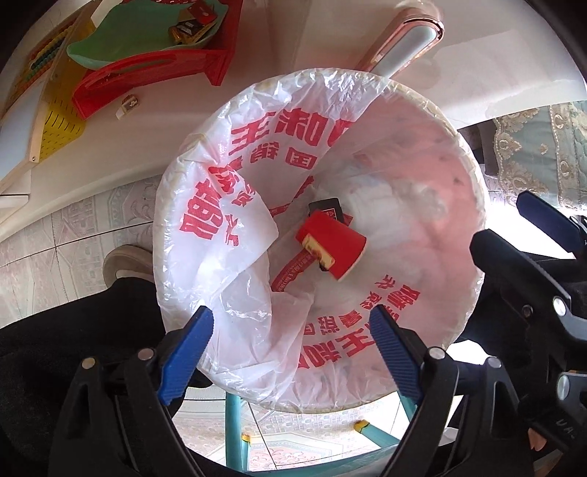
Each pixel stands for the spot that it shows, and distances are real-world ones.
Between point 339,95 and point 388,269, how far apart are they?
8.47 inches

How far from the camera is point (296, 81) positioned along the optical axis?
0.102 meters

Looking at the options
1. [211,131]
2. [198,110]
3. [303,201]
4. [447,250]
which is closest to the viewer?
[211,131]

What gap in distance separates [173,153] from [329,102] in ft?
0.650

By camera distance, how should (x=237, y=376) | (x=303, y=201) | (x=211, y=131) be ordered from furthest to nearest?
(x=303, y=201) > (x=237, y=376) > (x=211, y=131)

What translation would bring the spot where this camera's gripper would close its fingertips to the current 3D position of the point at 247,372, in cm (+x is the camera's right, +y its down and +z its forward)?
(-3.0, 5.3, 0.7)

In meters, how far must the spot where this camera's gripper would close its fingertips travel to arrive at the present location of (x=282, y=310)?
0.103

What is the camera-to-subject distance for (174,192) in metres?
0.103

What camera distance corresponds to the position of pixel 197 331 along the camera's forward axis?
3.65 inches

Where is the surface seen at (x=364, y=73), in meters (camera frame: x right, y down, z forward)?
(0.046, -0.107, 0.103)

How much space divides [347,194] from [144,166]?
0.279 metres

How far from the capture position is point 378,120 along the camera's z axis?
0.453 ft

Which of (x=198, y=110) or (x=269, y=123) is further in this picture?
(x=198, y=110)

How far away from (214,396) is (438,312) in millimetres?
468

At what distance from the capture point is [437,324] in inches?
6.48

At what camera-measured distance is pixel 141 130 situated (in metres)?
0.212

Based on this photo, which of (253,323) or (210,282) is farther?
(253,323)

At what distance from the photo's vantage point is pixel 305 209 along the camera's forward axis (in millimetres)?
336

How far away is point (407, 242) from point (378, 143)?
0.400 feet

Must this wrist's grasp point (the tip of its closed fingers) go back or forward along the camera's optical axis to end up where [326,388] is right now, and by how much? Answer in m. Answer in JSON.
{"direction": "forward", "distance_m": 0.028}

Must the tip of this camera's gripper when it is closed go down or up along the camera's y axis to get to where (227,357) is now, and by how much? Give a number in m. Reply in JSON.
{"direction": "down", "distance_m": 0.040}

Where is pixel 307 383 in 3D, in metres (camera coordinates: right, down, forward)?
(0.015, 0.113, 0.162)

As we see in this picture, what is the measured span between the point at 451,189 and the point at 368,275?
0.167 m

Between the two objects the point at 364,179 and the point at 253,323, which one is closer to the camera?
the point at 253,323

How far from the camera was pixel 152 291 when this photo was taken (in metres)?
0.251

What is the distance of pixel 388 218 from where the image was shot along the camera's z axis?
0.266 meters

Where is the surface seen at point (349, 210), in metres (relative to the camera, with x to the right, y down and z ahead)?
(0.091, -0.056, 0.339)
